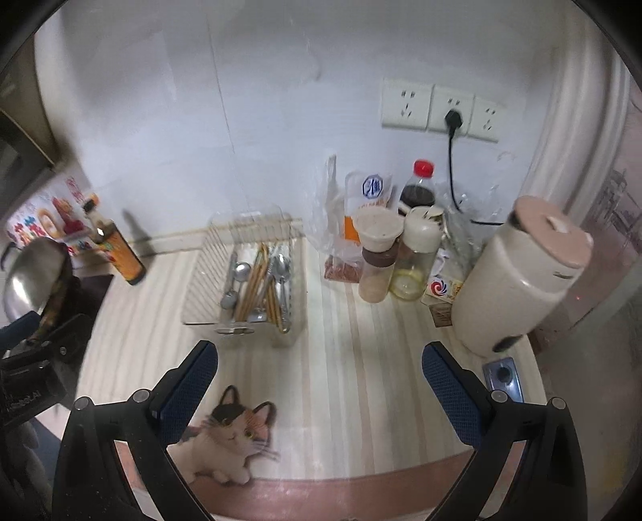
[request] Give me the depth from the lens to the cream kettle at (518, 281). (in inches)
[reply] 9.1 in
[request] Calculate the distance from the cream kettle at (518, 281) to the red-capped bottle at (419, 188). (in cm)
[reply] 21.4 cm
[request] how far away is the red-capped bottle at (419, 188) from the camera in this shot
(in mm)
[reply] 365 mm
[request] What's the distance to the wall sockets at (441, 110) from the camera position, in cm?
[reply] 33.1 cm
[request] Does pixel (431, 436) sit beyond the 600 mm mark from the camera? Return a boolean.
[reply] False
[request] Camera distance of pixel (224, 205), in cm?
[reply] 48.6 cm
